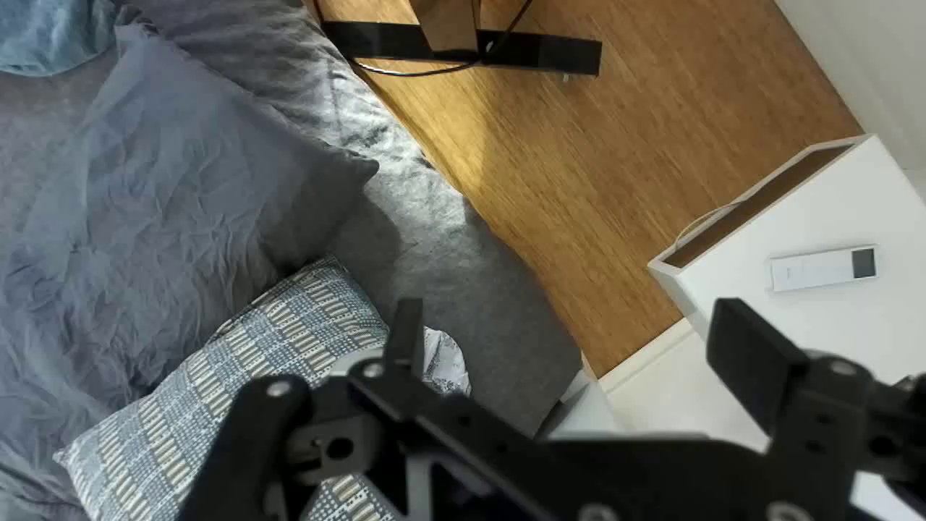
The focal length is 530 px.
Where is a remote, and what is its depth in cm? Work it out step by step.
Position in the image: (817, 270)
Opposite edges: (770, 276), (875, 262)
Size in pixels = √((875 - 770)² + (276 - 262)²) = 106 px
Physical size ≈ 12.7 cm
Distance = focal length · physical size / size in pixels = 530 · 12.7 / 106 = 63.5 cm
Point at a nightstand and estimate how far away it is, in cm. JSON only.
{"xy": [905, 218], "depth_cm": 66.2}
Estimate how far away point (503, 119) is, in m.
1.284
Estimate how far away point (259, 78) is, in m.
0.853
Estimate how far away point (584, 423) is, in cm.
90.5
